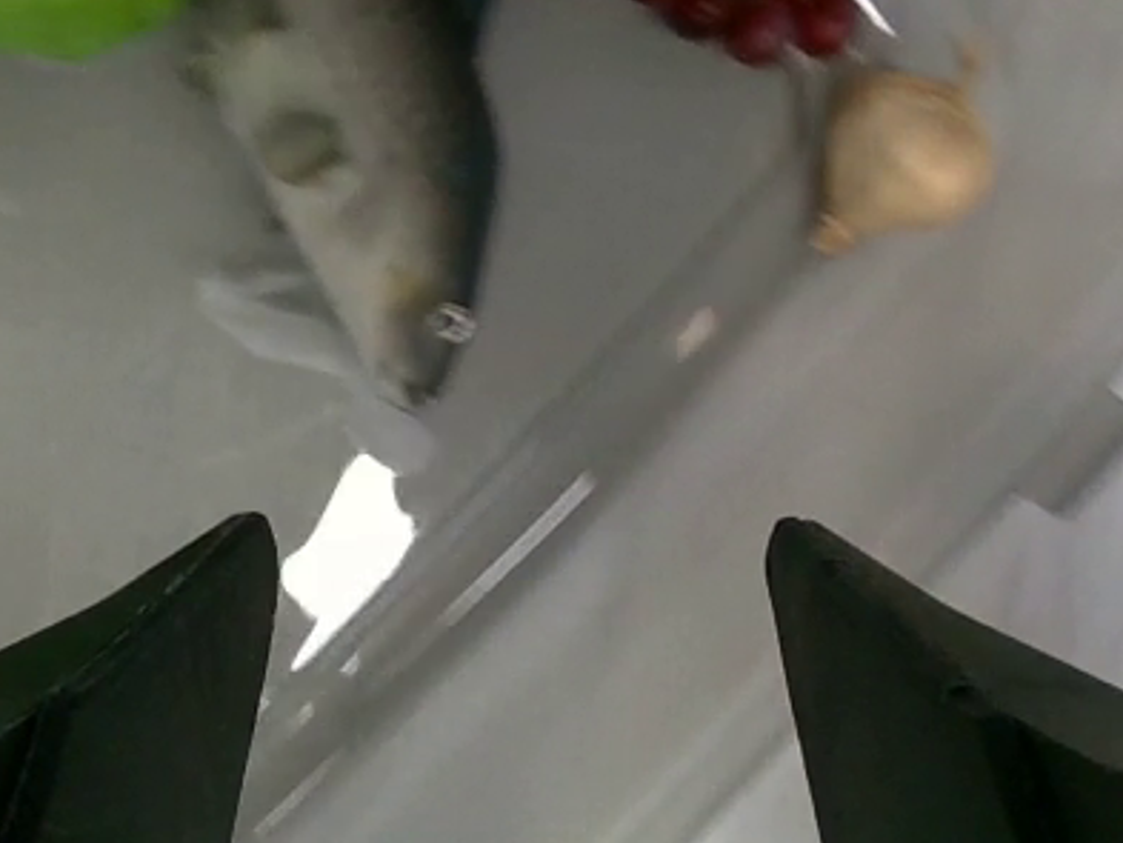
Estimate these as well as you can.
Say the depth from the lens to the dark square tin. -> I don't see a dark square tin.
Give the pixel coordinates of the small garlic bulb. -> 904,155
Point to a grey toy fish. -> 341,81
